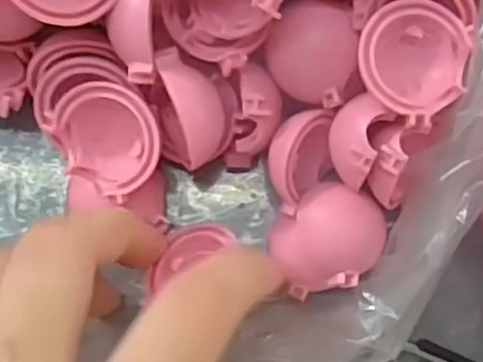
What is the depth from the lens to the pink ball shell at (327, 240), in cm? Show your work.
Edge pixels: (269, 240), (386, 240)
Real span parallel to the image plane ≈ 3.4 cm
Span in the image = 386 - 269 = 117 px
Focal length ≈ 690 px
Depth = focal length * real span / span in the image = 690 * 3.4 / 117 = 20.1 cm
